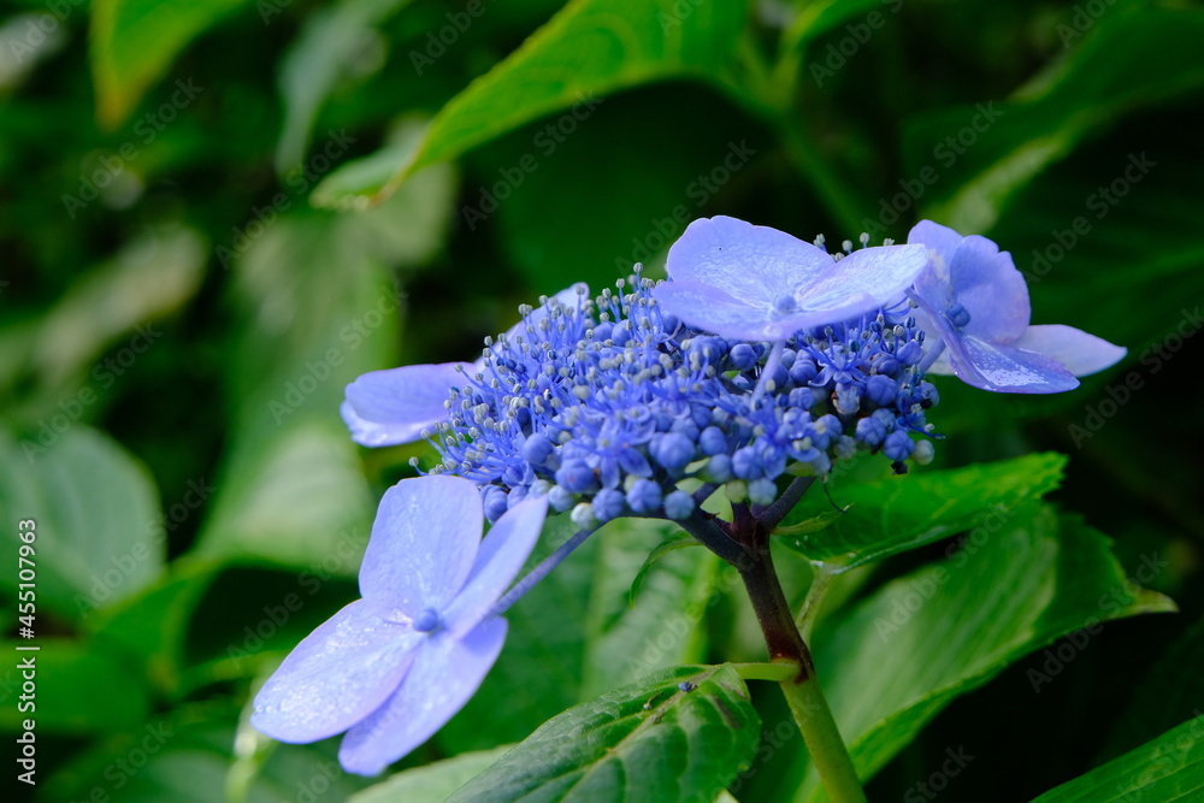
Operator: Next, the distance between the hydrangea flower at (676,407) and the spot at pixel (432,527). (Unit: centimeters)
Robot: 3.4 cm
Operator: Report the depth value at the spot at pixel (432,527). (Unit: centimeters)
Robot: 19.7 cm
Operator: between the spot at pixel (1166,179) and the hydrangea flower at (676,407) which is further from camera
Robot: the spot at pixel (1166,179)
Operator: Please tell me the depth of the flower cluster at (637,434) as seen from the camera. (Unit: centimeters)
Robot: 19.8 cm
Operator: Along the viewing direction, how far away is the serrated leaf at (920,508) (centimeters)?
Robot: 23.4 cm
